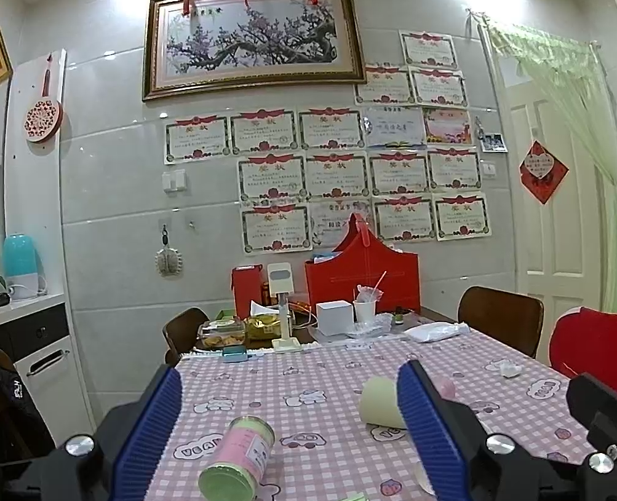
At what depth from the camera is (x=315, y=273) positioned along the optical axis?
53.05 inches

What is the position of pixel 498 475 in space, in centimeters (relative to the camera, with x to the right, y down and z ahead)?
(4.3, 4.8, 6.5)

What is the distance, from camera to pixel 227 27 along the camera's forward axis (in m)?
1.470

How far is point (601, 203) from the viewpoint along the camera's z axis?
6.027 feet

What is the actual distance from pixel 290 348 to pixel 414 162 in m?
1.006

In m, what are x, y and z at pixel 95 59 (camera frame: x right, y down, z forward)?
(-0.989, -0.923, 1.425)

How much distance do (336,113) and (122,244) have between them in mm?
1063

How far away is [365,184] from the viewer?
1.557m

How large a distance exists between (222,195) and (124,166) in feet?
1.510

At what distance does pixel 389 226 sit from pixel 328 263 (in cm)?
38.2

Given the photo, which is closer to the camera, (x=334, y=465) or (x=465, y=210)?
(x=334, y=465)

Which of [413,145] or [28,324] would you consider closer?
[28,324]

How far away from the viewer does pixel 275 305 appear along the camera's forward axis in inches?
54.97

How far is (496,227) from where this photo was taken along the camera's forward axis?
1.620 metres

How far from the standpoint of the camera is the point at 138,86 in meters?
1.453

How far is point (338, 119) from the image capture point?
153.8 centimetres

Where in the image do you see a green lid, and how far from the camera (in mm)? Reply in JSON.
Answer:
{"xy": [228, 489], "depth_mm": 357}

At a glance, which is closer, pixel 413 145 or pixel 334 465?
pixel 334 465
